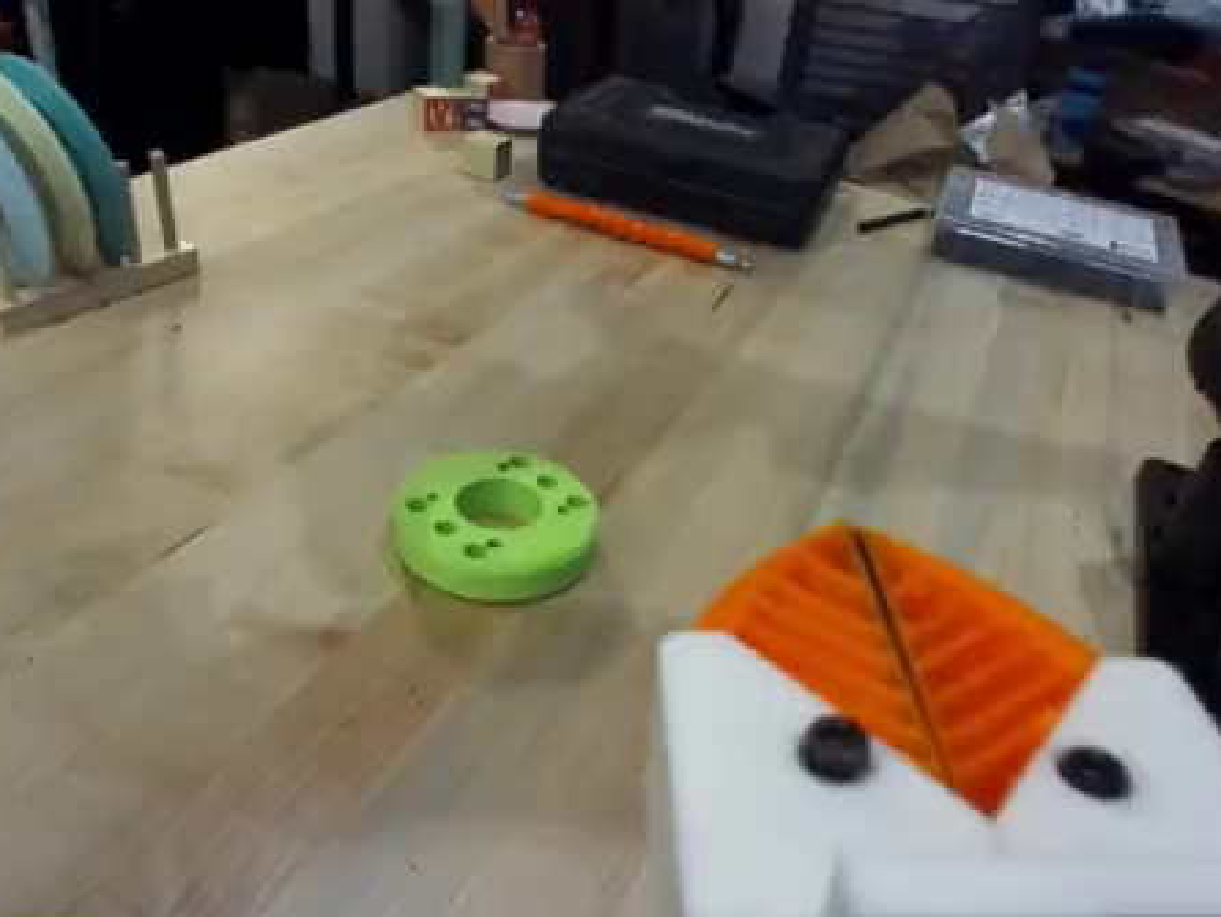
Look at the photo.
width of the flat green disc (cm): 8.7
